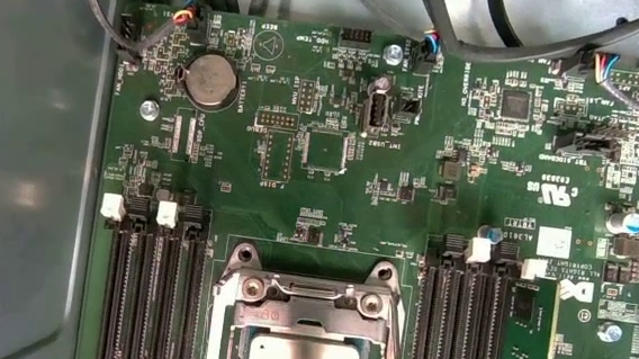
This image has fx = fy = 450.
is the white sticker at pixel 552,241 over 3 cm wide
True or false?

False

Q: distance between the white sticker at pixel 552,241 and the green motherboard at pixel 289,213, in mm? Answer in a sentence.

As the crow flies, the white sticker at pixel 552,241 to the green motherboard at pixel 289,213 is 107 mm.

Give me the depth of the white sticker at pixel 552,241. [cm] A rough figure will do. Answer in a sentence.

Relative to the camera, the white sticker at pixel 552,241 sits at a depth of 18 cm.

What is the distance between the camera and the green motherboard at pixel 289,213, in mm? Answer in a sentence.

The green motherboard at pixel 289,213 sits 179 mm from the camera.

